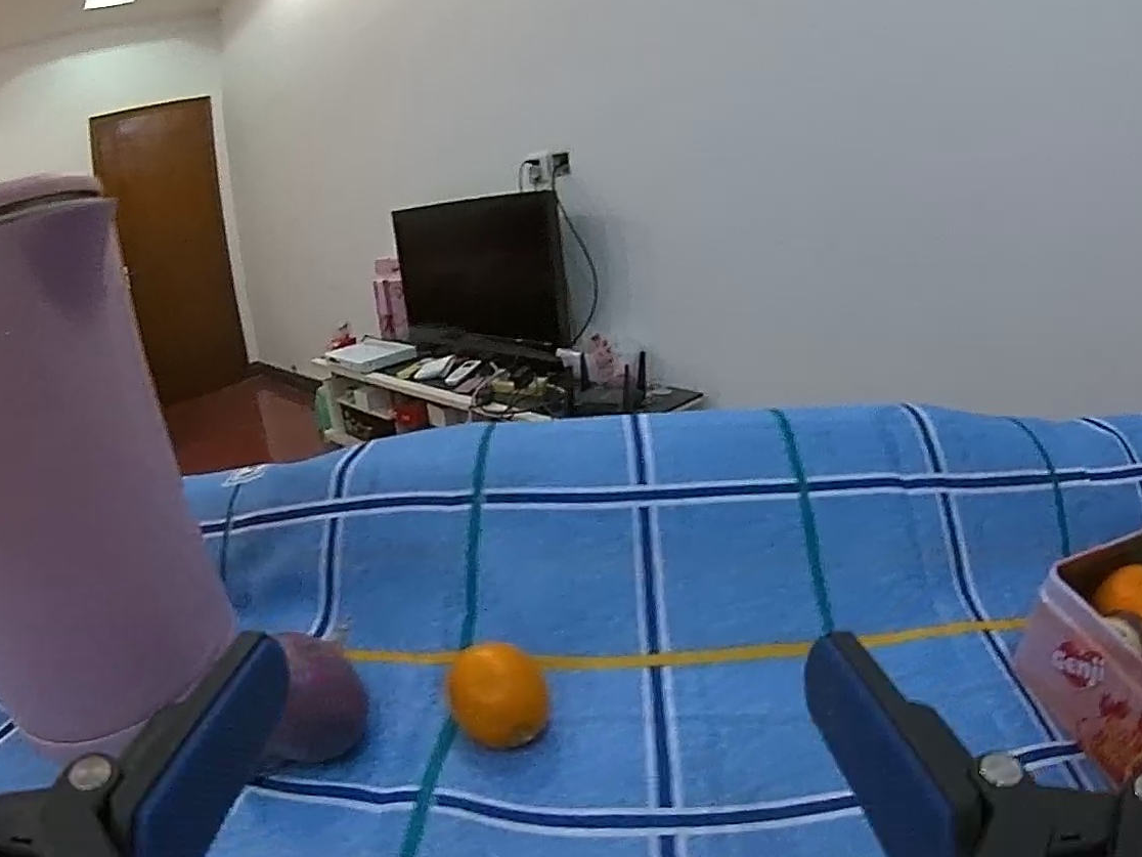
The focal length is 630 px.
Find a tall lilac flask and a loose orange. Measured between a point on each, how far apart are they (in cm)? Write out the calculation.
Tall lilac flask: at (41, 477), depth ≈ 17.2 cm
Loose orange: at (498, 694), depth ≈ 20.7 cm
Difference across the image ≈ 18.1 cm
Depth difference = 20.7 − 17.2 = 3.5 cm
Total distance = √(difference across the image² + depth difference²) = √(18.1² + 3.5²) = 18.4 cm
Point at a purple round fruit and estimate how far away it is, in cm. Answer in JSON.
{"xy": [317, 708], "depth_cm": 19.3}
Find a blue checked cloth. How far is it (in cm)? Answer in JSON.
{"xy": [716, 559], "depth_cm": 27.1}
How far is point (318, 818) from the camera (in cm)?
17.8
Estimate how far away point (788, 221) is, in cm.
126.4
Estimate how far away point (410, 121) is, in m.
2.078
